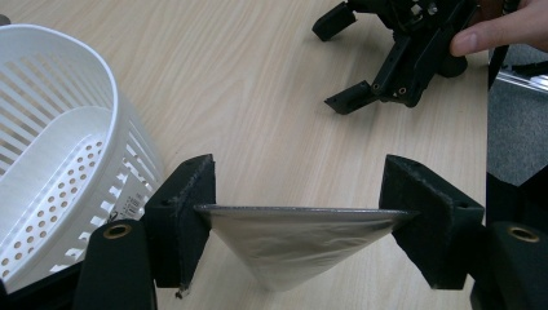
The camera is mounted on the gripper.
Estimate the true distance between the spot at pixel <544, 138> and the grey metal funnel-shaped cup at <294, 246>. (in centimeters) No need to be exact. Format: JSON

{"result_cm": 136}

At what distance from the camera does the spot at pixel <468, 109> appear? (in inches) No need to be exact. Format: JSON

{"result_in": 11}

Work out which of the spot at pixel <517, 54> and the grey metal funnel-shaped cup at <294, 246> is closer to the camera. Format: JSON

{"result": "grey metal funnel-shaped cup at <294, 246>"}

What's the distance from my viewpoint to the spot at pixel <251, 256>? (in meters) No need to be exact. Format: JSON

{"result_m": 0.09}

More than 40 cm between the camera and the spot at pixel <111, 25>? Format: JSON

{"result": false}

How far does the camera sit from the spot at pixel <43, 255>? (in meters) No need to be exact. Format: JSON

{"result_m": 0.11}

